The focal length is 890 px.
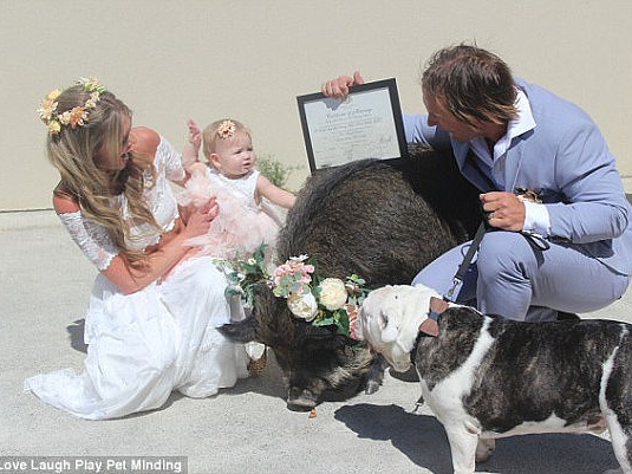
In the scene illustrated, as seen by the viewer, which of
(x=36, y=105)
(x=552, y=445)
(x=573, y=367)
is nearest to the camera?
(x=573, y=367)

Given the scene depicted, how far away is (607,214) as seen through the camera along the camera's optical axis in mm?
3361

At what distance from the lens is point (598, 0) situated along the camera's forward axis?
27.7ft

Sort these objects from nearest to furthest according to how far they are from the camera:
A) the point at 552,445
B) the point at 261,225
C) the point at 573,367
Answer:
the point at 573,367 < the point at 552,445 < the point at 261,225

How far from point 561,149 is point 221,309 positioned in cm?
171

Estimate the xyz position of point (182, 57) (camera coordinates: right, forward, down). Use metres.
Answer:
(-1.26, 8.42, -1.69)

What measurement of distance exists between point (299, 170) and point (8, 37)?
9.69 feet

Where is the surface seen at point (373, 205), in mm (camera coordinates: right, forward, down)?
(266, 4098, -147)

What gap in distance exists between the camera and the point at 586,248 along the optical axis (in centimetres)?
356

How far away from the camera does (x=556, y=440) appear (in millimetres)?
3594

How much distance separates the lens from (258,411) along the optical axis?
4.08 meters

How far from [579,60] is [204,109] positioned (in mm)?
3625

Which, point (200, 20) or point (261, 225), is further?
point (200, 20)

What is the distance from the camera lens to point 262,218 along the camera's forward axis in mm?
4560

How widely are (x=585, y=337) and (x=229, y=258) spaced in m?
1.92

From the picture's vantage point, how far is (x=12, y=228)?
318 inches

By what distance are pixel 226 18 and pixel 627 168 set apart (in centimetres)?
419

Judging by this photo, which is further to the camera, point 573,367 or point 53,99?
point 53,99

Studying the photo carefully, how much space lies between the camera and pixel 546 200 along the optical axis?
361cm

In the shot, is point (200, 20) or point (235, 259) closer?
point (235, 259)

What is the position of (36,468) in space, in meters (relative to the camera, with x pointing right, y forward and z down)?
(-1.14, 3.65, 0.94)

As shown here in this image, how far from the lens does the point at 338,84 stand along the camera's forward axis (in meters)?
4.28
